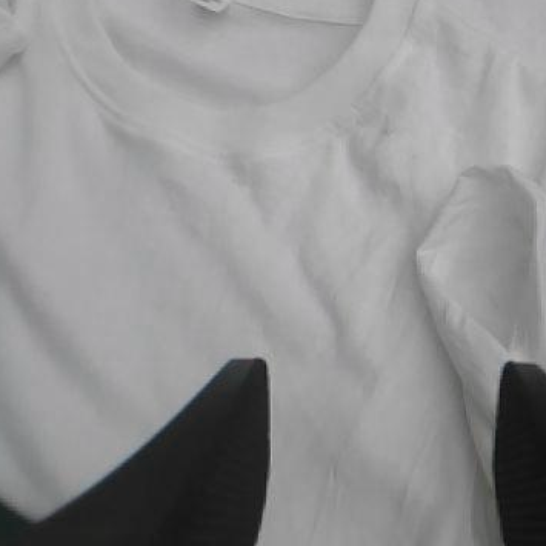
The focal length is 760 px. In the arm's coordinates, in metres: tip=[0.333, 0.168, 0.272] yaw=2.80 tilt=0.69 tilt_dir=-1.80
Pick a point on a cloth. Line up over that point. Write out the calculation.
Cloth: at (160, 268)
Spot straight below the gripper: (414, 448)
Gap right in the image ≈ -0.107 m
Gap up in the image ≈ 0.070 m
Image right, in the arm's axes = (cos(yaw), sin(yaw)) = (cos(2.80), sin(2.80)) = (-0.942, 0.335)
Image up, in the arm's axes = (-sin(yaw), cos(yaw)) = (-0.335, -0.942)
Move = gap right · image right + gap up · image up = -0.107 · (-0.942, 0.335) + 0.070 · (-0.335, -0.942) = (0.077, -0.102) m
Target = tip + move = (0.333, 0.168) + (0.077, -0.102) = (0.410, 0.066) m
Distance to move = √(0.077² + (-0.102)²) = 0.128 m
Lined up to begin with (within 0.02 m)? 0.128 ≥ 0.02, so no
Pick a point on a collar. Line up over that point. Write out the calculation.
Collar: at (237, 88)
Spot straight below the gripper: (414, 448)
Gap right in the image ≈ -0.079 m
Gap up in the image ≈ 0.152 m
Image right, in the arm's axes = (cos(yaw), sin(yaw)) = (cos(2.80), sin(2.80)) = (-0.942, 0.335)
Image up, in the arm's axes = (-sin(yaw), cos(yaw)) = (-0.335, -0.942)
Move = gap right · image right + gap up · image up = -0.079 · (-0.942, 0.335) + 0.152 · (-0.335, -0.942) = (0.023, -0.170) m
Target = tip + move = (0.333, 0.168) + (0.023, -0.170) = (0.356, -0.002) m
Distance to move = √(0.023² + (-0.170)²) = 0.172 m
Lined up to begin with (within 0.02 m)? 0.172 ≥ 0.02, so no
